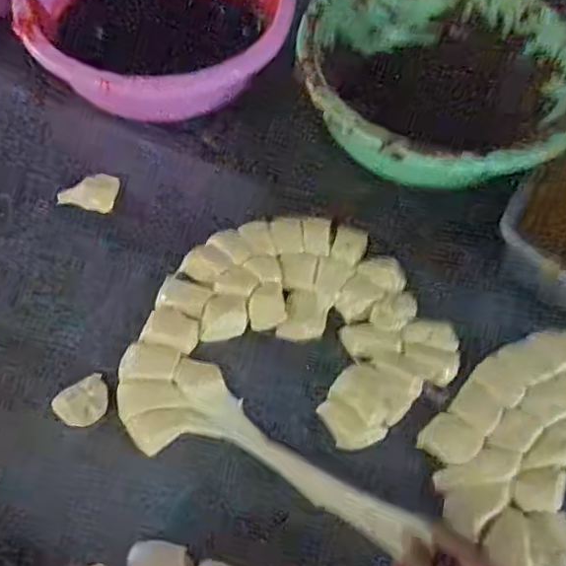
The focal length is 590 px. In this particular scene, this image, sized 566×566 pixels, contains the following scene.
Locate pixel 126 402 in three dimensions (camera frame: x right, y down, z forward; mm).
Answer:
(-162, 123, 602)

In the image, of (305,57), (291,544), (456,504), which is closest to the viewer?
(291,544)

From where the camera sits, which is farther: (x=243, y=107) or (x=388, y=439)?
(x=243, y=107)

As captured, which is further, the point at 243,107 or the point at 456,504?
the point at 243,107

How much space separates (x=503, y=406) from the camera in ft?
2.076

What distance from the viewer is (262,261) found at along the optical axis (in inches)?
27.22

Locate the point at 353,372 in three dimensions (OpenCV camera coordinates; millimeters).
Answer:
(71, 92, 623)

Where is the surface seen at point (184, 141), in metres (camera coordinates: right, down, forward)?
(-0.129, -0.184, 0.756)

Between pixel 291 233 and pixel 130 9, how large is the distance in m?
0.413

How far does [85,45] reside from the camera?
2.586 ft

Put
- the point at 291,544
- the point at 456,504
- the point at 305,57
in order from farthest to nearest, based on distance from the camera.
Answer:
the point at 305,57, the point at 456,504, the point at 291,544

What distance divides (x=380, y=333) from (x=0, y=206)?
0.490 metres

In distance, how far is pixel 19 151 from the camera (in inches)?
29.89

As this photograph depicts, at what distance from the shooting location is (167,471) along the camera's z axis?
0.574 m

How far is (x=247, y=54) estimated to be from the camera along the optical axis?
0.732 metres

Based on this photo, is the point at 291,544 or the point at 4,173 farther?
the point at 4,173

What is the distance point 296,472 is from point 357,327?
0.176 m

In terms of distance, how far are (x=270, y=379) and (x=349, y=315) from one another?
117 millimetres

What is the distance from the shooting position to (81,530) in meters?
0.547

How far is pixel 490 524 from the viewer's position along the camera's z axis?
0.582m

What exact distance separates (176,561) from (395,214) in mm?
439

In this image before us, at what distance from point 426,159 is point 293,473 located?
35.4 cm

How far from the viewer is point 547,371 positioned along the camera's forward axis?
2.119 feet
